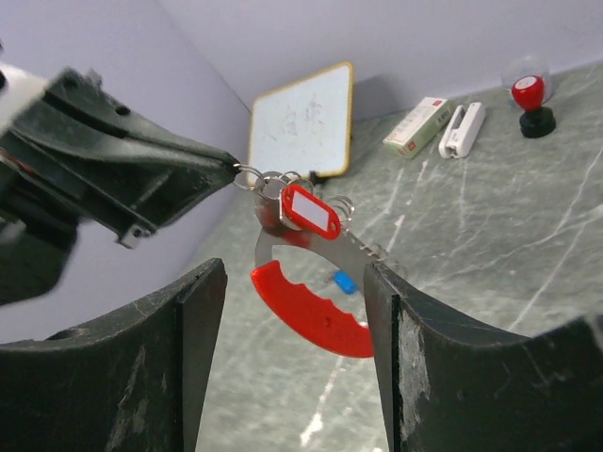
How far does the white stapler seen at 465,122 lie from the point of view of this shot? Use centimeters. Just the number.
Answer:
55.2
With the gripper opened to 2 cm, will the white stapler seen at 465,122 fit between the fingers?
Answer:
No
